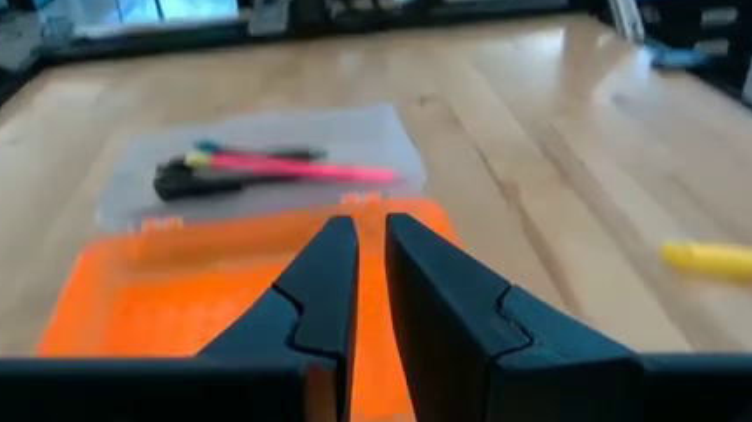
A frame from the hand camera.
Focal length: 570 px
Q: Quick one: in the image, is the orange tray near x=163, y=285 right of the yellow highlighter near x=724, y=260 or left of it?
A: Left.
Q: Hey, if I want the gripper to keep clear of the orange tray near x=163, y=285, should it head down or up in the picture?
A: Up.
